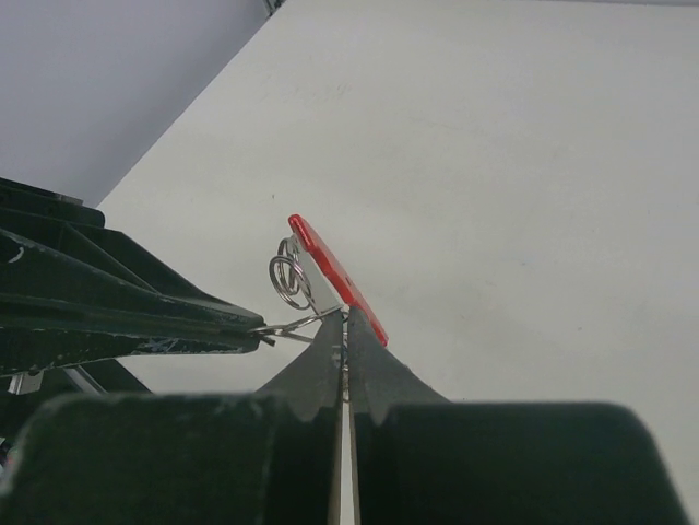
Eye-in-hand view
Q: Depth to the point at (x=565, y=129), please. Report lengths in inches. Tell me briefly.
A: From the viewpoint of this photo, the point at (x=565, y=129) is 18 in away.
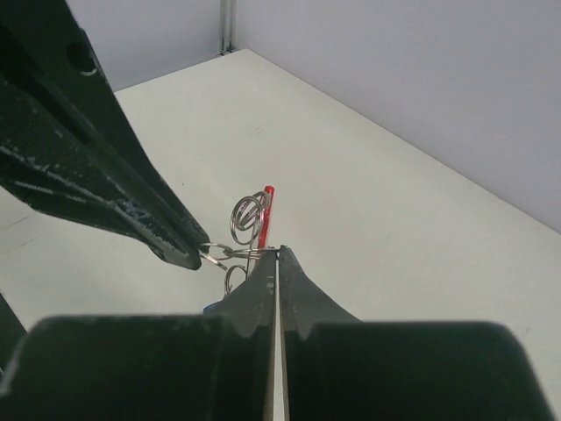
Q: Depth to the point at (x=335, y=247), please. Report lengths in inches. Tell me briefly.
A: From the viewpoint of this photo, the point at (x=335, y=247) is 20 in away.
